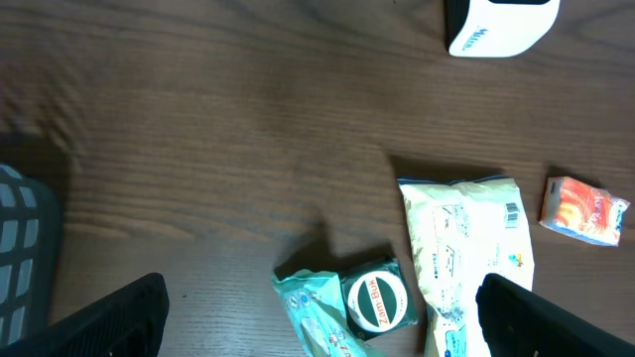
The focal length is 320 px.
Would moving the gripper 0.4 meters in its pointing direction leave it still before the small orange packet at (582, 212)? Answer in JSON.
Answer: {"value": false}
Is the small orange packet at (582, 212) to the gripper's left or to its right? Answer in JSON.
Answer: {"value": "right"}
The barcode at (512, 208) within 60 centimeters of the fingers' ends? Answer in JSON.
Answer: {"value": true}
